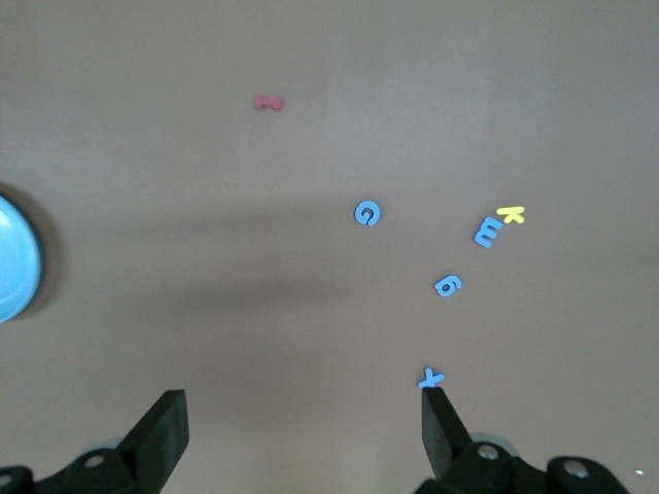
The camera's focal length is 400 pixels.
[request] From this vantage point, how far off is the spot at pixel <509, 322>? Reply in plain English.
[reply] I'd estimate 57.3 centimetres.
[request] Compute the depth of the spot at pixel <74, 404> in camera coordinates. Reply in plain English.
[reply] That's 62.1 centimetres.
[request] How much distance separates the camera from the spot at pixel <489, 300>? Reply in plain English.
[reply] About 56.9 centimetres.
